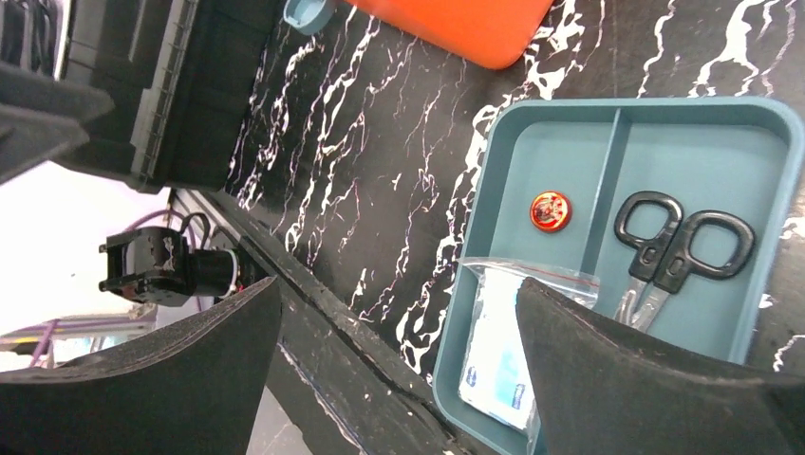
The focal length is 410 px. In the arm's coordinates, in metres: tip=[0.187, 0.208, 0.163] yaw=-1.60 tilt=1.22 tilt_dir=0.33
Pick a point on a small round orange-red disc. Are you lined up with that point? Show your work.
Small round orange-red disc: at (552, 210)
Where the gripper would land if it went straight down: (566, 295)
Gap right in the image ≈ -0.001 m
Gap up in the image ≈ 0.053 m
Image right, in the arm's axes = (cos(yaw), sin(yaw)) = (cos(-1.60), sin(-1.60)) = (-0.029, -1.000)
Image up, in the arm's axes = (-sin(yaw), cos(yaw)) = (1.000, -0.029)
Move = gap right × image right + gap up × image up = -0.001 × (-0.029, -1.000) + 0.053 × (1.000, -0.029) = (0.053, -0.001) m
Target = tip + move = (0.187, 0.208) + (0.053, -0.001) = (0.240, 0.207) m
Distance to move = √(0.053² + (-0.001)²) = 0.053 m
Lined up (within 0.02 m)? 0.053 ≥ 0.02, so no
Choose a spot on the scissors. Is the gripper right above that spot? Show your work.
Scissors: at (664, 263)
Where the gripper would land if it went straight down: (566, 295)
Gap right in the image ≈ 0.057 m
Gap up in the image ≈ 0.016 m
Image right, in the arm's axes = (cos(yaw), sin(yaw)) = (cos(-1.60), sin(-1.60)) = (-0.029, -1.000)
Image up, in the arm's axes = (-sin(yaw), cos(yaw)) = (1.000, -0.029)
Move = gap right × image right + gap up × image up = 0.057 × (-0.029, -1.000) + 0.016 × (1.000, -0.029) = (0.014, -0.057) m
Target = tip + move = (0.187, 0.208) + (0.014, -0.057) = (0.201, 0.151) m
Distance to move = √(0.014² + (-0.057)²) = 0.059 m
Lined up (within 0.02 m)? 0.059 ≥ 0.02, so no
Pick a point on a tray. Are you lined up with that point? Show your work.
Tray: at (711, 151)
Where the gripper would land if it went straight down: (566, 295)
Gap right in the image ≈ 0.085 m
Gap up in the image ≈ 0.072 m
Image right, in the arm's axes = (cos(yaw), sin(yaw)) = (cos(-1.60), sin(-1.60)) = (-0.029, -1.000)
Image up, in the arm's axes = (-sin(yaw), cos(yaw)) = (1.000, -0.029)
Move = gap right × image right + gap up × image up = 0.085 × (-0.029, -1.000) + 0.072 × (1.000, -0.029) = (0.070, -0.087) m
Target = tip + move = (0.187, 0.208) + (0.070, -0.087) = (0.257, 0.121) m
Distance to move = √(0.070² + (-0.087)²) = 0.112 m
Lined up (within 0.02 m)? 0.112 ≥ 0.02, so no
